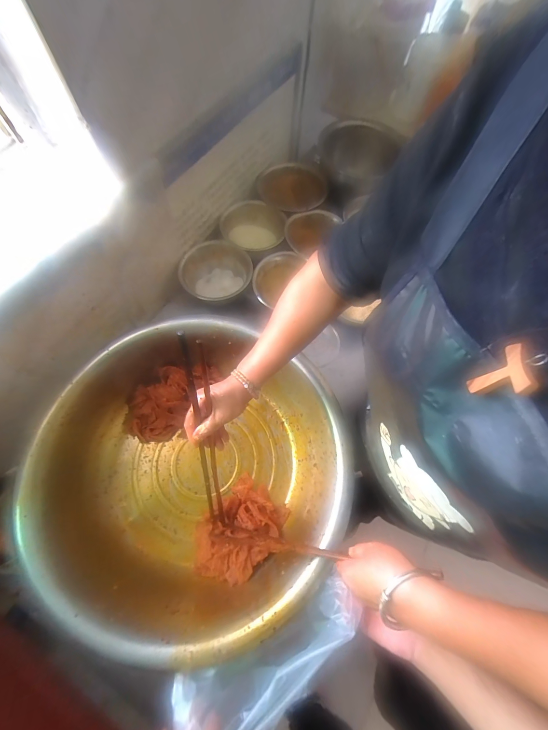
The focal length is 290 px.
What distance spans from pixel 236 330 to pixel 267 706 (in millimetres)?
560

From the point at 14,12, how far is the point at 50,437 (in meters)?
0.57

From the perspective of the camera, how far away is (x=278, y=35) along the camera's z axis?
0.68 metres

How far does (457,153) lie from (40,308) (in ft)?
1.95

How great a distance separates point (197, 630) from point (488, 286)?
1.877ft

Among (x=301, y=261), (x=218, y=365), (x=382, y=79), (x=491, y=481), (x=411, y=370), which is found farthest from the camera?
(x=382, y=79)

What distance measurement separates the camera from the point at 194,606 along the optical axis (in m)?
0.49

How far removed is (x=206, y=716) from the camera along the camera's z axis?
14.73 inches

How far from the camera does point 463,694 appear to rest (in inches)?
14.21

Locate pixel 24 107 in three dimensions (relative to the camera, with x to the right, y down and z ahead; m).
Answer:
(-0.384, -0.398, 0.448)

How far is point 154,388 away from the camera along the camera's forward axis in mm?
652

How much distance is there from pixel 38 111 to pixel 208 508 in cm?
75.8

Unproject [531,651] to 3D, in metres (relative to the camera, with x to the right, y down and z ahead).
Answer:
(0.218, 0.242, 0.246)

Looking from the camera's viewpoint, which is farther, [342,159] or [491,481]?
[342,159]

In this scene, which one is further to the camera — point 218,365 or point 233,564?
point 218,365

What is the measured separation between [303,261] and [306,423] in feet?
1.46

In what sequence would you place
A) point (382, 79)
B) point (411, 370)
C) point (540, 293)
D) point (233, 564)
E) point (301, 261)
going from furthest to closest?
1. point (382, 79)
2. point (301, 261)
3. point (233, 564)
4. point (411, 370)
5. point (540, 293)

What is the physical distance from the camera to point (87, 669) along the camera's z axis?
1.745 feet

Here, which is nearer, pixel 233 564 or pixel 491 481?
pixel 491 481

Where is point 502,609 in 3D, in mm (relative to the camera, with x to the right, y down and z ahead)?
(210, 225, 266)

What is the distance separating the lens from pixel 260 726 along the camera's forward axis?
36.0cm

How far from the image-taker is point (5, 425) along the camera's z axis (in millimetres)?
554

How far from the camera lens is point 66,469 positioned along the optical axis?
1.758ft
